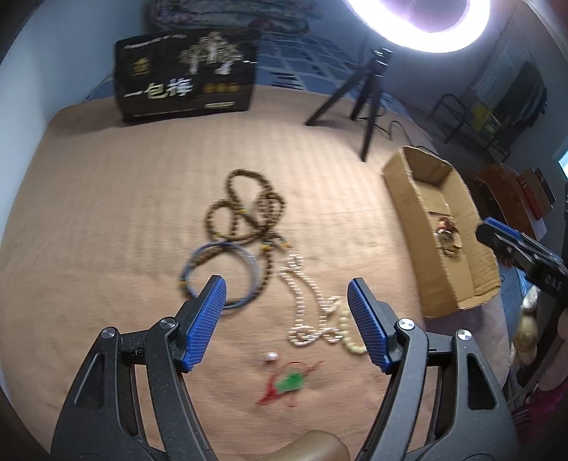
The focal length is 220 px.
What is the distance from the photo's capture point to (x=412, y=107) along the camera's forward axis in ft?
5.080

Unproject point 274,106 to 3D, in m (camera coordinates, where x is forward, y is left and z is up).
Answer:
(0.375, 0.019, 0.224)

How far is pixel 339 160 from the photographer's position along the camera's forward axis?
13.19 inches

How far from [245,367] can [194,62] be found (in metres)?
0.399

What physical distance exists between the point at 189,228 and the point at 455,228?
40.8 cm

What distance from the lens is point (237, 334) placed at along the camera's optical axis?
17.9 cm

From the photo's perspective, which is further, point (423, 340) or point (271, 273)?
point (271, 273)

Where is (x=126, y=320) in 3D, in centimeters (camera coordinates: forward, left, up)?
(15.5, 15.3, -9.4)

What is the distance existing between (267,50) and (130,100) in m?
0.615

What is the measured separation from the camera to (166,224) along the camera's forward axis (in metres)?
0.215

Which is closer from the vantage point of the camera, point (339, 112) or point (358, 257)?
point (358, 257)

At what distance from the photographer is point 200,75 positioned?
0.264 meters

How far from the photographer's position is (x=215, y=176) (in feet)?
0.862

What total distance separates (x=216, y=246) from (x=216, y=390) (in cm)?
14.5

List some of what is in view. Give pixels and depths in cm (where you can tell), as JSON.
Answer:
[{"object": "black printed carton", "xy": [185, 74], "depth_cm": 25.2}, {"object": "bright ring light", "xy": [419, 21]}, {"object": "brown bead necklace", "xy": [245, 209]}, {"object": "white pearl necklace", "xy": [302, 301]}, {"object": "cream bead bracelet", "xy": [346, 333]}, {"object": "black tripod", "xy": [369, 88]}]

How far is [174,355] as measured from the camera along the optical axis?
0.195 feet

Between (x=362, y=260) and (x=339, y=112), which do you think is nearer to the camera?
(x=362, y=260)

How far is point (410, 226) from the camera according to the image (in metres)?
0.266
